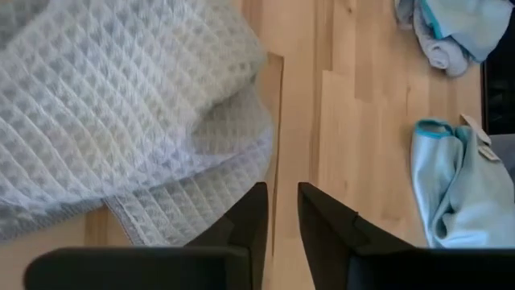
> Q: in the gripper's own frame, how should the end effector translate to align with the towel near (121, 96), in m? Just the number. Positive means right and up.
-0.074, 0.037
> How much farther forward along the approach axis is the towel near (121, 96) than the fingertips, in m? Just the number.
0.023
